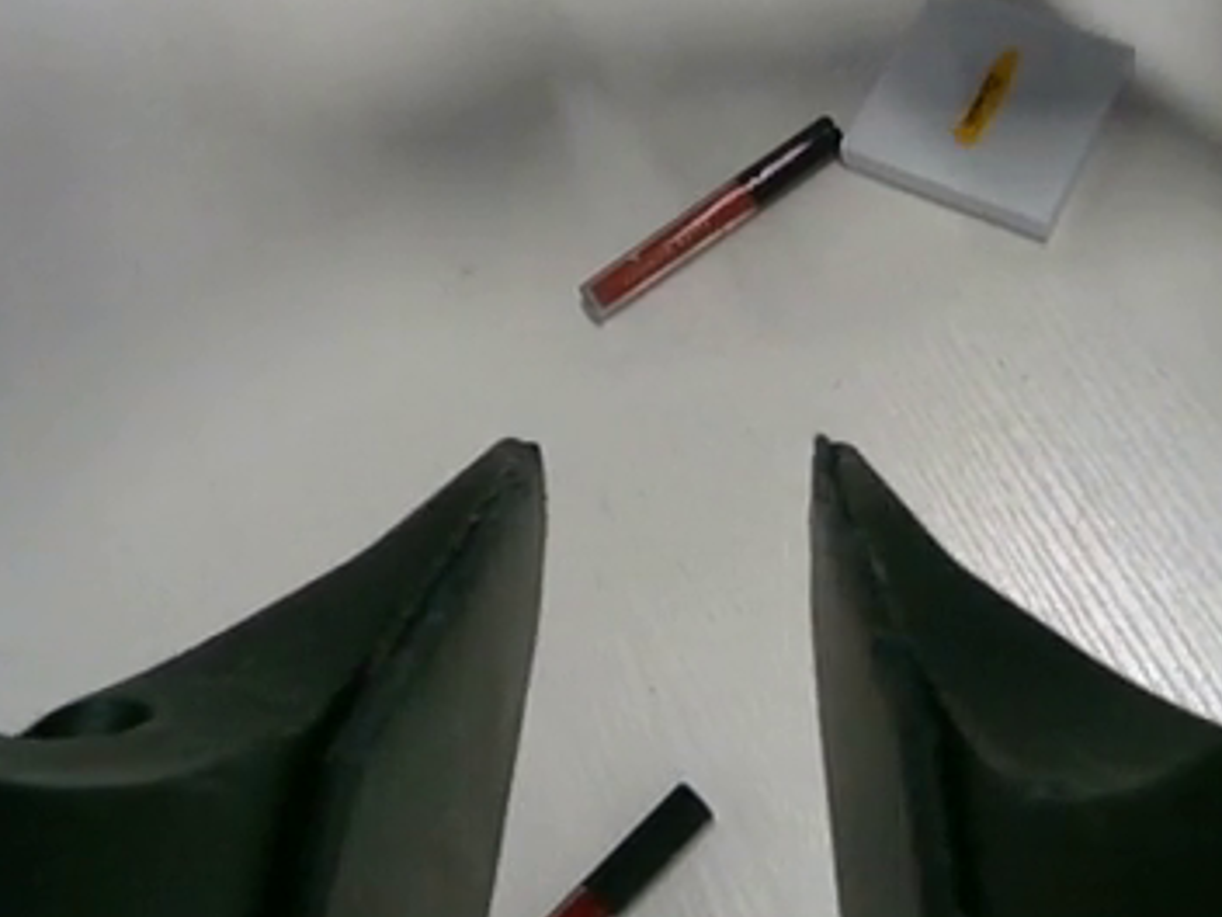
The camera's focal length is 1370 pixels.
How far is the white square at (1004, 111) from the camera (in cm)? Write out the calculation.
Physical span ≈ 7.6 cm
Edge pixels: (894, 56), (1087, 153)
Span in pixels = √((1087 − 894)² + (153 − 56)²) = 216 px
Depth = focal length × physical span / span in pixels = 1370 × 7.6 / 216 = 48.2 cm
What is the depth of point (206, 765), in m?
0.063
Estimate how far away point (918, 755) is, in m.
0.073
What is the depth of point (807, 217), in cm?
46.4
